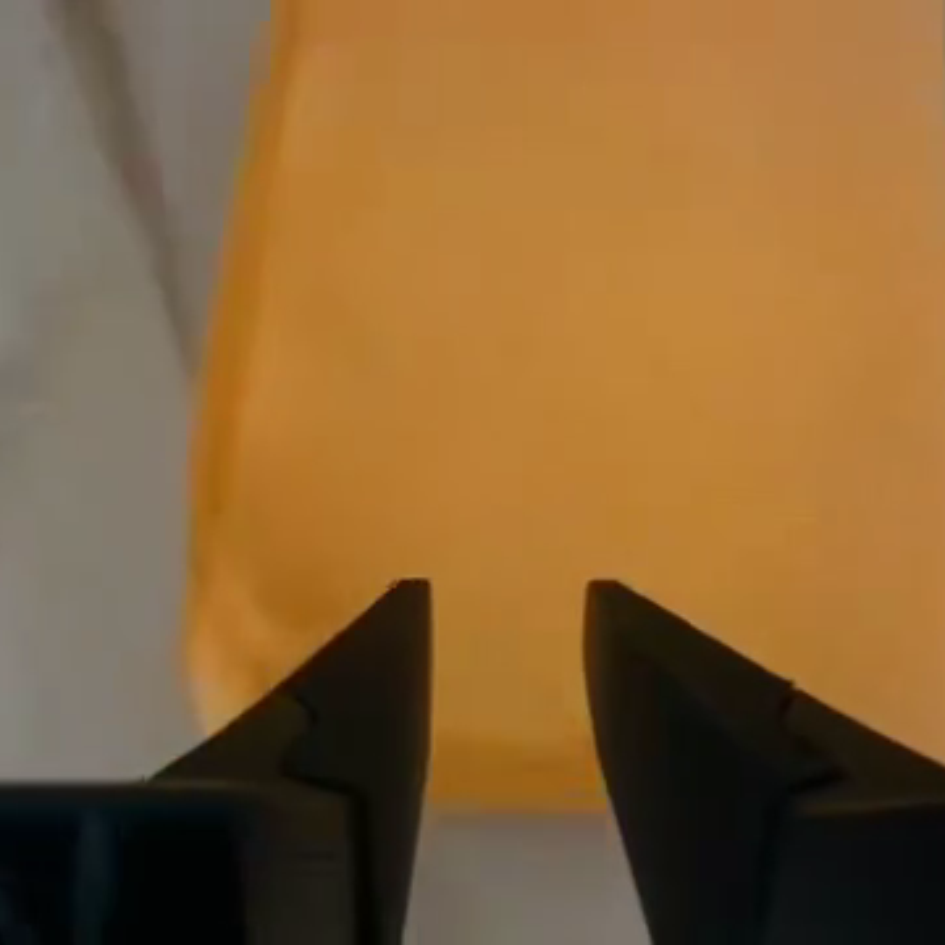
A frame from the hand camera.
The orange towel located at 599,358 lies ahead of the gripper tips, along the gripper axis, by 79 millimetres.
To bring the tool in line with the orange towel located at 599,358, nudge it right.
